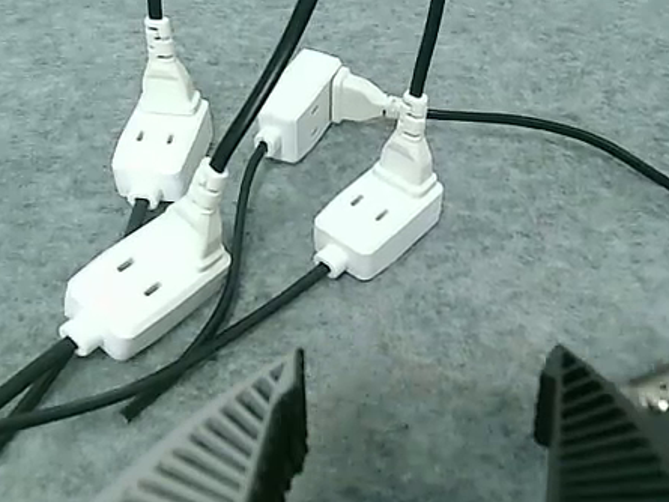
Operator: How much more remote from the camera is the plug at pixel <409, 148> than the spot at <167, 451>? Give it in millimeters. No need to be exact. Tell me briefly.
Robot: About 115 mm.
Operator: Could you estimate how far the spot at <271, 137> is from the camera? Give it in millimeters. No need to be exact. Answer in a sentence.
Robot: It's roughly 239 mm from the lens.
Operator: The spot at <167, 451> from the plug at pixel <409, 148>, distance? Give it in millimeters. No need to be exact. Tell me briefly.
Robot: ~138 mm
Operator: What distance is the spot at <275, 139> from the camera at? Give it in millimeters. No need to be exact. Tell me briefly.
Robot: Somewhere near 239 mm.
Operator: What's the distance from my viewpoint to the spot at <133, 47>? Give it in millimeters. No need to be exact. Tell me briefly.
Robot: 282 mm.
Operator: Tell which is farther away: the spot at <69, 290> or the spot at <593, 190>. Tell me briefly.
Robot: Probably the spot at <593, 190>.
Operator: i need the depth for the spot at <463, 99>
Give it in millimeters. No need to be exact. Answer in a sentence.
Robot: The camera is 261 mm from the spot at <463, 99>.
